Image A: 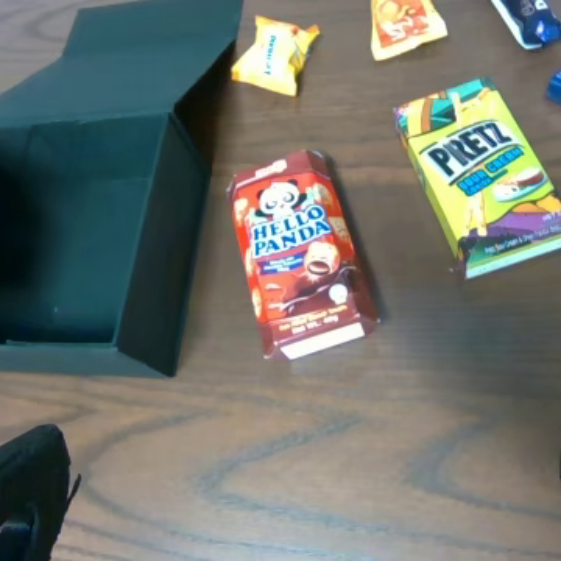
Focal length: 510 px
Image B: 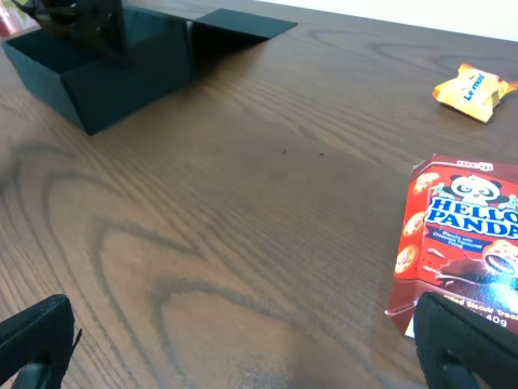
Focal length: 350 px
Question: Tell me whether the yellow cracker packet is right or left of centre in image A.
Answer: right

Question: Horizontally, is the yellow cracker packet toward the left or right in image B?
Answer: right

